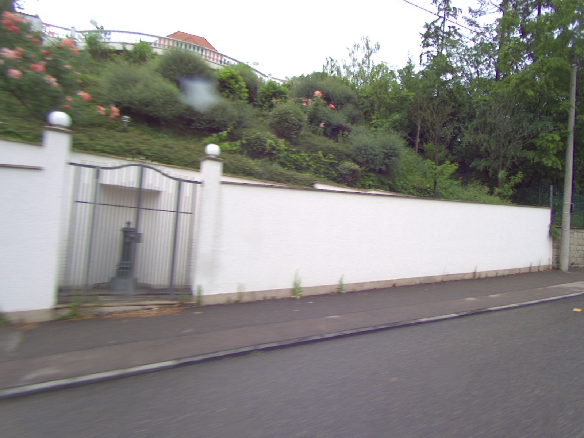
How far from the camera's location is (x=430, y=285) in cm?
889

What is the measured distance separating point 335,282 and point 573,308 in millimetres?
4767

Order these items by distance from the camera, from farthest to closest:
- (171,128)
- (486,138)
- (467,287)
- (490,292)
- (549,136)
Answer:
(486,138) → (549,136) → (171,128) → (467,287) → (490,292)

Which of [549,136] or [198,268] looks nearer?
[198,268]

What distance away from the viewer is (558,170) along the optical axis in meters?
14.0

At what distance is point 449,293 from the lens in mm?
7964

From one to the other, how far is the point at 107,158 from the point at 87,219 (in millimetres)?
1049

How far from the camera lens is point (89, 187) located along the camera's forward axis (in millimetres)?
7556

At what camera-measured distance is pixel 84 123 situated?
8.46 meters

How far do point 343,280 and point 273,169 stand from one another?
11.3 feet

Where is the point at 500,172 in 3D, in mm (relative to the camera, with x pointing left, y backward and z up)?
(-7839, -13170, 1691)

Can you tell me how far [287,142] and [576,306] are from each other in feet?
30.1

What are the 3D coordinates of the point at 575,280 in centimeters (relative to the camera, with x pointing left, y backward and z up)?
(-816, -994, -171)

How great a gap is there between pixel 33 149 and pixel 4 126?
1.91 ft

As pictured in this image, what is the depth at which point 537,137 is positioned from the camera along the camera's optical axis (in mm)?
13152

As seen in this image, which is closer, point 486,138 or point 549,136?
point 549,136

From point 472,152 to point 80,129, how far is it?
599 inches

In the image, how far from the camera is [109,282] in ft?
23.3

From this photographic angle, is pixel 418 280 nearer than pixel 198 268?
No

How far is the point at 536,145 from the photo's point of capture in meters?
13.5

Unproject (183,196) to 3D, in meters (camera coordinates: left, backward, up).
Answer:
(2.49, -8.43, 0.49)

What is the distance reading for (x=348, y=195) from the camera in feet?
28.3

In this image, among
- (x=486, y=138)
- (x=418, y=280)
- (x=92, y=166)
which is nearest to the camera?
(x=92, y=166)
